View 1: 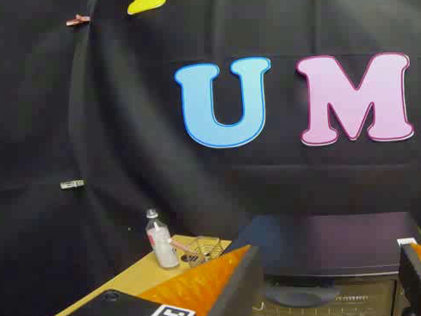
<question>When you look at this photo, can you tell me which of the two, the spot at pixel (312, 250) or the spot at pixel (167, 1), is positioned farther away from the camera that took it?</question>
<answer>spot at pixel (167, 1)</answer>
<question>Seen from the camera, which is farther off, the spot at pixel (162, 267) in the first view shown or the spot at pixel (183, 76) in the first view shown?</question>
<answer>spot at pixel (183, 76) in the first view shown</answer>
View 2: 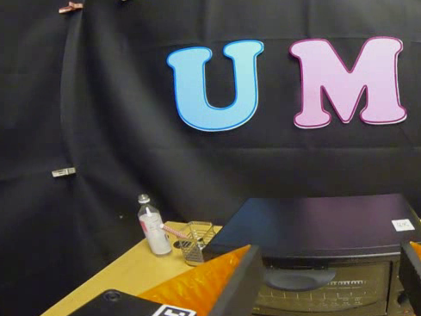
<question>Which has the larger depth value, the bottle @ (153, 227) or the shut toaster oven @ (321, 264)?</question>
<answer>bottle</answer>
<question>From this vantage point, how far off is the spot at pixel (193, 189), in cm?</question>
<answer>91.2</answer>
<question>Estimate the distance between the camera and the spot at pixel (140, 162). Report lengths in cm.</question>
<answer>93.7</answer>
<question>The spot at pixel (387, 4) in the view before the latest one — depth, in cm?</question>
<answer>63.4</answer>
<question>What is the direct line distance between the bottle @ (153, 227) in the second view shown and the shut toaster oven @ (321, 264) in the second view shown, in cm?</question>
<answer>43.8</answer>
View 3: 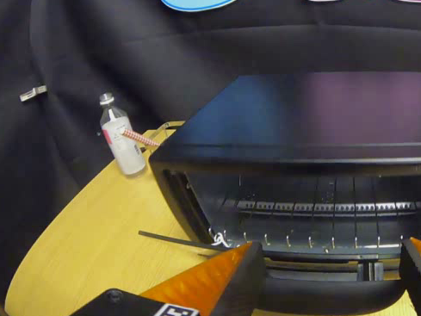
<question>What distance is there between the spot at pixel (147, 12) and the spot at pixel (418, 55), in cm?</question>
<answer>70.3</answer>
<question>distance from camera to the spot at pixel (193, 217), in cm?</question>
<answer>26.2</answer>
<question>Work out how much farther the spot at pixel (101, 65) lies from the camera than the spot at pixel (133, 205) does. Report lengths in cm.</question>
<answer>26.6</answer>
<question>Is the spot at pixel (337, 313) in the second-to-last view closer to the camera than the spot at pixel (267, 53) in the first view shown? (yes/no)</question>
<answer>yes</answer>
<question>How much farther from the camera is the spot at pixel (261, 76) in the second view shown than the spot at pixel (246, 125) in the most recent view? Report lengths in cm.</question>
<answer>55.0</answer>
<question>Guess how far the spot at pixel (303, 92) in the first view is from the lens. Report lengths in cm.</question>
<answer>76.8</answer>
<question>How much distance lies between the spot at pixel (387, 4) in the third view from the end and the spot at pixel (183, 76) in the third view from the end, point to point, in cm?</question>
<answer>71.9</answer>
